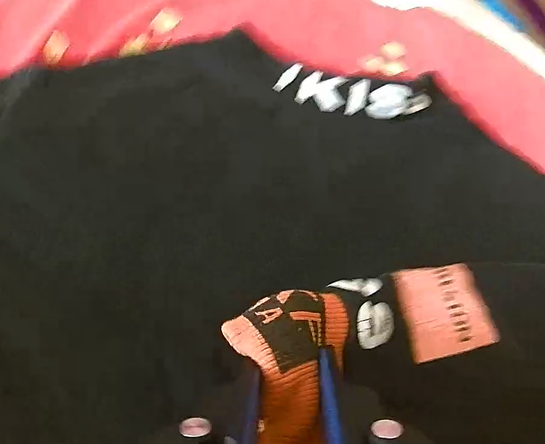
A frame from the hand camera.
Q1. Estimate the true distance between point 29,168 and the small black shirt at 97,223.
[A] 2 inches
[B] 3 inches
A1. A

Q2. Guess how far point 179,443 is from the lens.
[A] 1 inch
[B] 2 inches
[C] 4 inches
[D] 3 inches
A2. D

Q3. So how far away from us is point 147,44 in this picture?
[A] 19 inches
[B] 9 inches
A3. B

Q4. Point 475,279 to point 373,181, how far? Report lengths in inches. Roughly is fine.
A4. 3 inches

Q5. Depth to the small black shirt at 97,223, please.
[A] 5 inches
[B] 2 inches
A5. A

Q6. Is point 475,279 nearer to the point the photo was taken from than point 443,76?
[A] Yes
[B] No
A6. A

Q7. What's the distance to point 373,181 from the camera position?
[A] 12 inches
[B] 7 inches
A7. B

